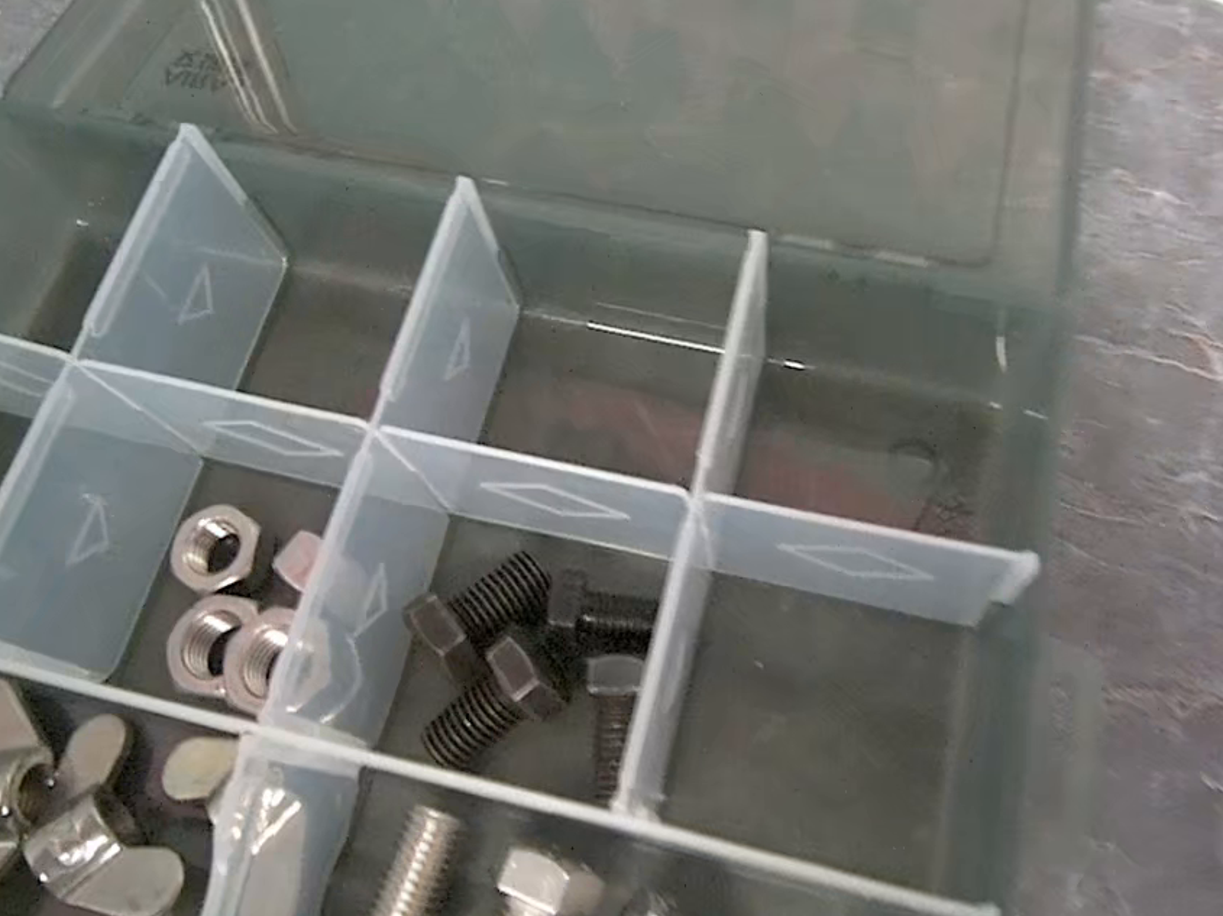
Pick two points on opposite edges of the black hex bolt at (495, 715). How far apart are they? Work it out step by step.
Physical size ≈ 3.4 cm
Edge pixels: (453, 769), (543, 656)
Size in the image = sqrt((543 - 453)^2 + (769 - 656)^2) = 144 px
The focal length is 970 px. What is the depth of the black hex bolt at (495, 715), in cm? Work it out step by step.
Distance from the camera = focal length * physical size / size in the image = 970 * 3.4 / 144 = 22.9 cm
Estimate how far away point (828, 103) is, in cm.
30.8
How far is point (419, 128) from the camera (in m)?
0.308
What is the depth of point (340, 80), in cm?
31.1
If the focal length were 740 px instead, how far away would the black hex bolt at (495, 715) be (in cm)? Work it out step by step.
Distance from the camera = focal length * physical size / size in the image = 740 * 3.4 / 144 = 17.5 cm
